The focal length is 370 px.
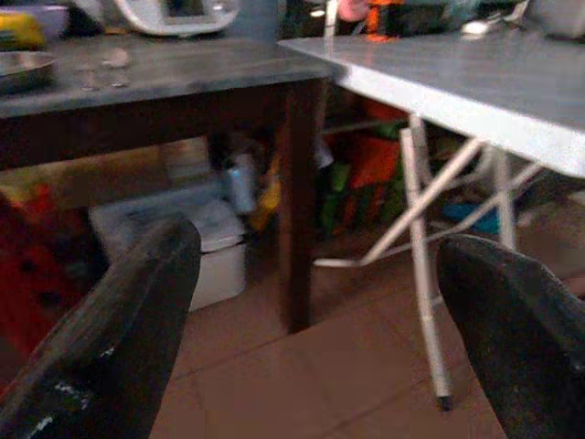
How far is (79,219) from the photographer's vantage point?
3.456ft

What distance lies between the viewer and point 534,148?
394 millimetres

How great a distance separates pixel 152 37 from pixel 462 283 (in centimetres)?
98.5

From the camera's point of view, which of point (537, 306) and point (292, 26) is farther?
point (292, 26)

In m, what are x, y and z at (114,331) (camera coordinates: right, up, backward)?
(-0.030, -0.019, -0.060)

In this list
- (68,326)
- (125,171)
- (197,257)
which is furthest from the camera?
(125,171)

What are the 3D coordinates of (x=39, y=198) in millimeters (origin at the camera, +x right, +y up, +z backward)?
(-682, 48, -978)

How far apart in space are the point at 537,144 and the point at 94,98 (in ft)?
1.78

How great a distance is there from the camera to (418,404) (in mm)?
870

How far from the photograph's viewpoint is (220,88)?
0.56m

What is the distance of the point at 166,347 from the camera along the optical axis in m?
0.08

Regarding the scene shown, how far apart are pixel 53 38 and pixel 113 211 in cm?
43.5

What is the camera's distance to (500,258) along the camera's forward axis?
80 millimetres

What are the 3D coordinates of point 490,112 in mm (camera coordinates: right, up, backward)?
(227, 123, -433)

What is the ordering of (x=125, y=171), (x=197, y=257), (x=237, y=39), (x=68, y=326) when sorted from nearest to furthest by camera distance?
(x=68, y=326)
(x=197, y=257)
(x=237, y=39)
(x=125, y=171)

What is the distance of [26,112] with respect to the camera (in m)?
0.47

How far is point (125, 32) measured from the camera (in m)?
0.94

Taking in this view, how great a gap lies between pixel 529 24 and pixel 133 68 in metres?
1.08

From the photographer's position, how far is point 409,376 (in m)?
0.93

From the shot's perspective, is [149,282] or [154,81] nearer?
[149,282]

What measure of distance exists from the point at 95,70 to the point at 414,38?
0.73 meters

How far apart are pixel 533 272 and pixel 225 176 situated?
108.6cm

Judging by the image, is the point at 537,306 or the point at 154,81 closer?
the point at 537,306
